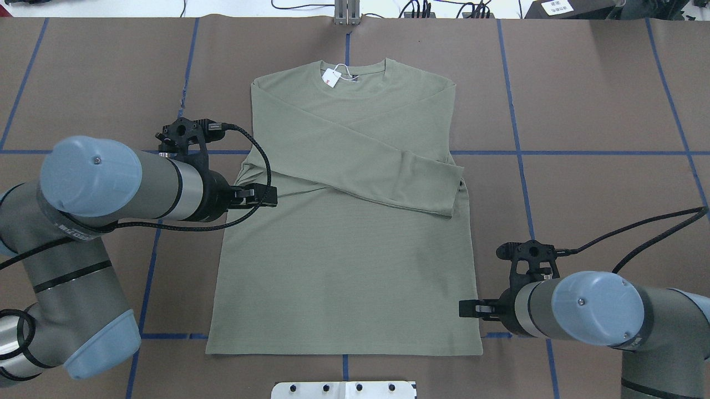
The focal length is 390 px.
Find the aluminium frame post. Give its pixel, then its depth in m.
(346, 12), 0.991 m
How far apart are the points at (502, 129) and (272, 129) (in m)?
0.548
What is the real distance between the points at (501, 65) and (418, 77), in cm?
21.9
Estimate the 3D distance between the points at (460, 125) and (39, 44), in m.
1.089
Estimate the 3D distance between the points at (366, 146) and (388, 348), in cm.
43.9
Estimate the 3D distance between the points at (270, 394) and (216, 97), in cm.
67.3
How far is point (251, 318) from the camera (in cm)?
76.5
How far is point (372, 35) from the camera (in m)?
1.023
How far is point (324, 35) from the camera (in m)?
1.021
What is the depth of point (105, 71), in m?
0.974
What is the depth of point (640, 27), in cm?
103.2
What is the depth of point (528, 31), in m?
1.029
